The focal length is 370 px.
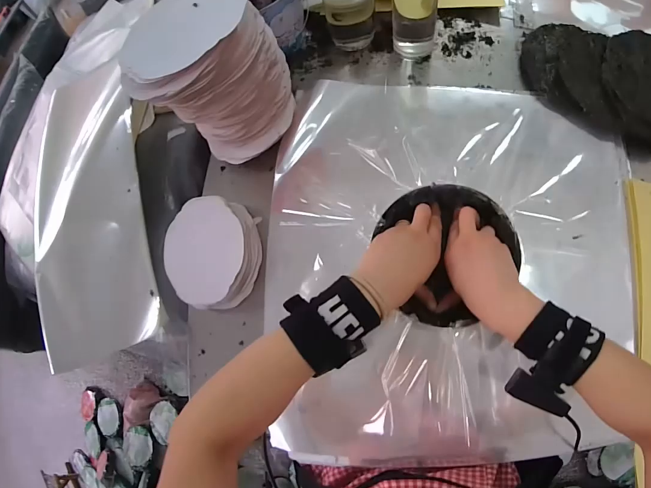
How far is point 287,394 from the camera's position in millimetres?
325

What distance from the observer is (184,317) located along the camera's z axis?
1.718 ft

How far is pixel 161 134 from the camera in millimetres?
578

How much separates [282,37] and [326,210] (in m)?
0.306

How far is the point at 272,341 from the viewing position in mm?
329

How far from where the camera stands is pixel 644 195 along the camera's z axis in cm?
38.9

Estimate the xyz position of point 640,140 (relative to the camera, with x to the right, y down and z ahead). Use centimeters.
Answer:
(46.2, -16.6, 39.2)

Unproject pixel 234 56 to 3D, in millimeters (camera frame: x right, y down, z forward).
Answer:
(-105, -183, 335)

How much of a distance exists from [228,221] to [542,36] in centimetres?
57.4

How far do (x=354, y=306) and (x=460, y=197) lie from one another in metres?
0.199

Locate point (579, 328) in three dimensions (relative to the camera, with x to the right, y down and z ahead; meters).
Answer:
(0.231, 0.082, 0.277)

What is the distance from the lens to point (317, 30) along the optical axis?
0.573 meters

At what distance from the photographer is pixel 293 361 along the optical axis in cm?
32.6

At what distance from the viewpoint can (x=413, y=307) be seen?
1.332 feet

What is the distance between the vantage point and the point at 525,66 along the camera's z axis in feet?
1.555
